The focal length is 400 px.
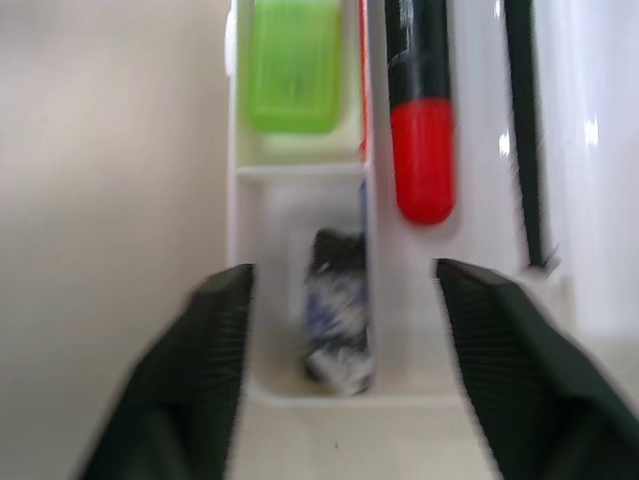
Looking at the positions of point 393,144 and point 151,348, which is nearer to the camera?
point 151,348

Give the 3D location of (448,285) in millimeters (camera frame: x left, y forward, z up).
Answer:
(-34, 100, -12)

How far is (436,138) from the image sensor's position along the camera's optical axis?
4.56 inches

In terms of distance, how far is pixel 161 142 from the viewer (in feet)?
0.410

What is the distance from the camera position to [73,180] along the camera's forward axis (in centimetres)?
12.4

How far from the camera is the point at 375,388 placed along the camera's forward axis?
0.370ft

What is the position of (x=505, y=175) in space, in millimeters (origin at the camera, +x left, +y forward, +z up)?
(-60, 123, 20)

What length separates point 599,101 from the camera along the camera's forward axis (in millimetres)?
114

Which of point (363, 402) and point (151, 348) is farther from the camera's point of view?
point (363, 402)

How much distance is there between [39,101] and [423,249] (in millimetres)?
133

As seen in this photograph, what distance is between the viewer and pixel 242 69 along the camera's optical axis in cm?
12.5

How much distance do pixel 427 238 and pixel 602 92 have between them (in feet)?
0.215

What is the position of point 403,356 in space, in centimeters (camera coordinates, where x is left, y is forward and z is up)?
(-2.6, 11.4, -3.4)

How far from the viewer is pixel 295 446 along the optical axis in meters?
0.108

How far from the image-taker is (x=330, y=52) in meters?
0.116

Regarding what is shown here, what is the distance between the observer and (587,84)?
115mm

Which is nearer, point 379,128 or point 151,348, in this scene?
point 151,348

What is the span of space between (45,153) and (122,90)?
0.032m

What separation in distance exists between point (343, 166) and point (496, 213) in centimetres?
5.0

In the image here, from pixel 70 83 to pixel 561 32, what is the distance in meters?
0.156

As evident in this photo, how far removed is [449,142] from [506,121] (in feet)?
0.080
